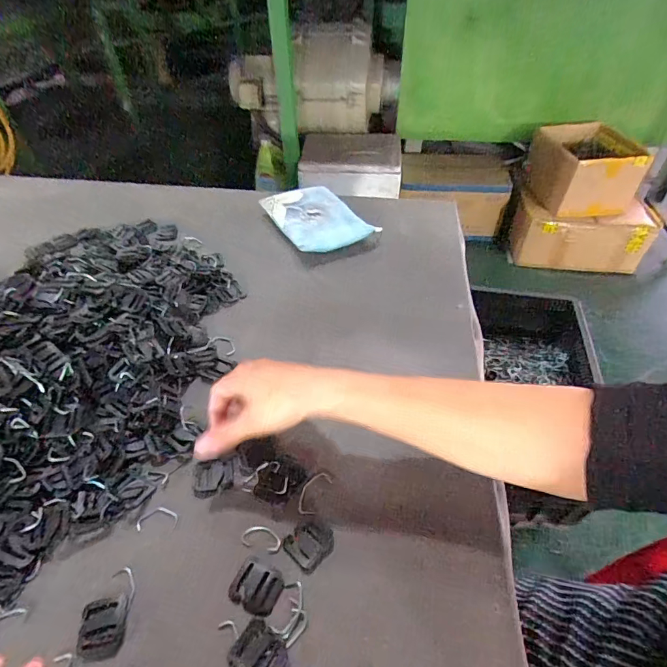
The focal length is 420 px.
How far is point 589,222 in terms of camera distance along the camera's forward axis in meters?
1.41

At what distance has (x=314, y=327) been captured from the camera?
52.6 centimetres

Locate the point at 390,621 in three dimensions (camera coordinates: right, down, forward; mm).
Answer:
(41, 207, 304)

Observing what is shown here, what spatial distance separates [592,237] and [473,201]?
0.41m

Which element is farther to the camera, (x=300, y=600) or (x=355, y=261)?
(x=355, y=261)

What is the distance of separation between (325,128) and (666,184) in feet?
4.07

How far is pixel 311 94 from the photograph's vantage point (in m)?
1.61

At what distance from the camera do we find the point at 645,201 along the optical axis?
1396 mm

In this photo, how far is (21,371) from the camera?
0.40 meters

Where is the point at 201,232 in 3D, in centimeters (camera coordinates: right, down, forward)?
(-20.0, -15.4, 64.3)

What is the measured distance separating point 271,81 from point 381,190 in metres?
0.68

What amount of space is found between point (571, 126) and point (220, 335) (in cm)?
161.2

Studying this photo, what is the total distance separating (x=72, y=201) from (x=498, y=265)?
131.5 cm

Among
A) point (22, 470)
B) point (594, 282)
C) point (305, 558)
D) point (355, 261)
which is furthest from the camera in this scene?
point (594, 282)

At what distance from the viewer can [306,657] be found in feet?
0.94

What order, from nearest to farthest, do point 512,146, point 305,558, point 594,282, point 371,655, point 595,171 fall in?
point 371,655, point 305,558, point 595,171, point 594,282, point 512,146

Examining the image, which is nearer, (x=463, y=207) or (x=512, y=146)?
(x=463, y=207)

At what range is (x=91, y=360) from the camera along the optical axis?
1.398 ft

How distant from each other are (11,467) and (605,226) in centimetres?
164.7

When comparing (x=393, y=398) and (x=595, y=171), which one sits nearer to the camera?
(x=393, y=398)

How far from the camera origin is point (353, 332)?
52.5cm

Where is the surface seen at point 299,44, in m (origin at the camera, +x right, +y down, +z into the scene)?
(-0.119, -1.026, 1.506)

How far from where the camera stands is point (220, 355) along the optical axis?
0.48 meters
